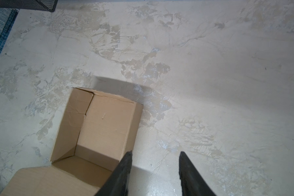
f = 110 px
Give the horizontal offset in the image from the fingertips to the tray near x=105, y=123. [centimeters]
Left: 12.1cm.

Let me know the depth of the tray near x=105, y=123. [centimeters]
27.3cm.

